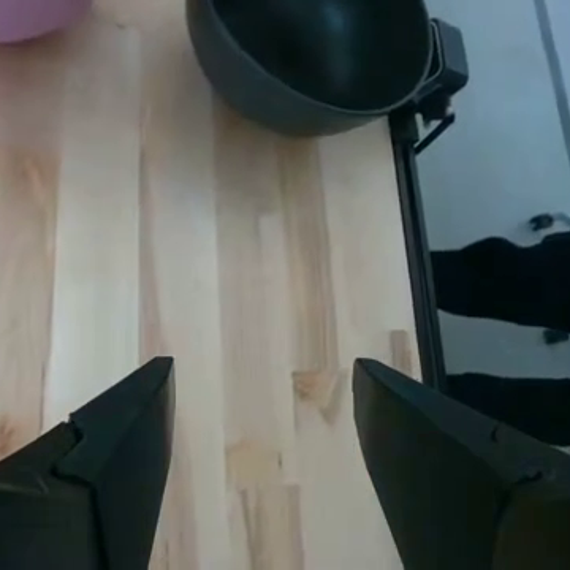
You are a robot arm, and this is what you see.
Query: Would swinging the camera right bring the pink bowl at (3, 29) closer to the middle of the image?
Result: no
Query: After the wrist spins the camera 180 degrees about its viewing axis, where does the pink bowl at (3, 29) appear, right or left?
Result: right
